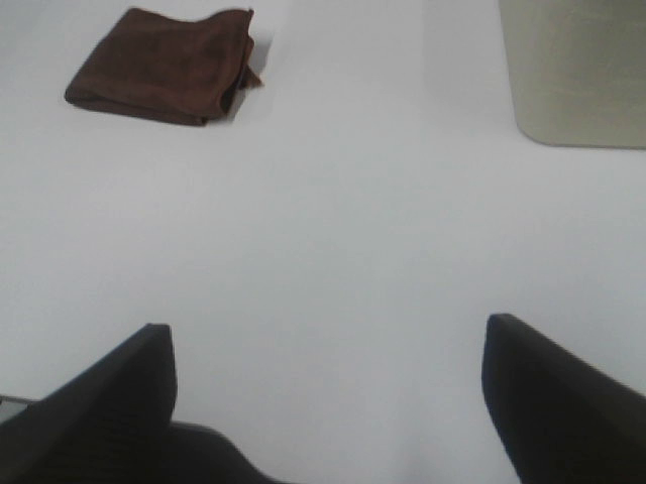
The gripper's remaining advance to be level with the bin at (575, 71) is 28 centimeters.
Aiming the end effector at the bin at (575, 71) requires, in the camera image, a move up.
To grasp the bin at (575, 71), the jaws have to slide right.
